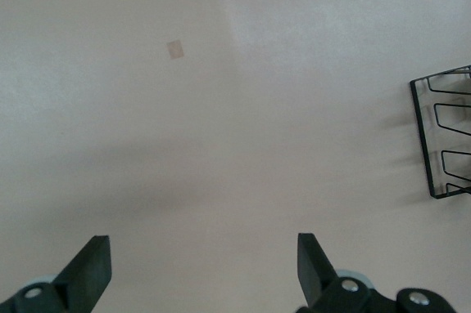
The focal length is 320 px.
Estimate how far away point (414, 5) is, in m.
0.549
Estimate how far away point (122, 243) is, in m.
0.592
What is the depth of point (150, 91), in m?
0.560
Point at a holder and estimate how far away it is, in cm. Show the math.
Pixel: (450, 135)
Edges: (447, 70), (447, 196)
Span in pixels = 196 - 70 = 126 px
True span ~ 23.3 cm
Distance from the camera = focal length * true span / span in pixels = 320 * 23.3 / 126 = 59.2 cm
